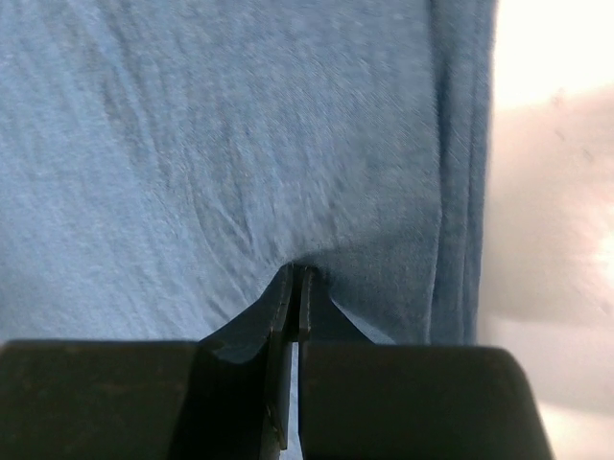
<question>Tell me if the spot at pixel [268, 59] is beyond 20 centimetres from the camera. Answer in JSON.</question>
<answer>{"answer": false}</answer>
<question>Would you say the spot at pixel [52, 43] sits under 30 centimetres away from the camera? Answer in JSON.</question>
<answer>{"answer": true}</answer>
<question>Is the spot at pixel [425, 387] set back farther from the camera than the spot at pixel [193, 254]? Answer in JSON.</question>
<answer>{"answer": false}</answer>
